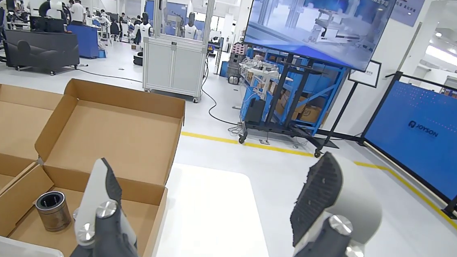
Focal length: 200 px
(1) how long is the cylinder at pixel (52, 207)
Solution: 8.6 cm.
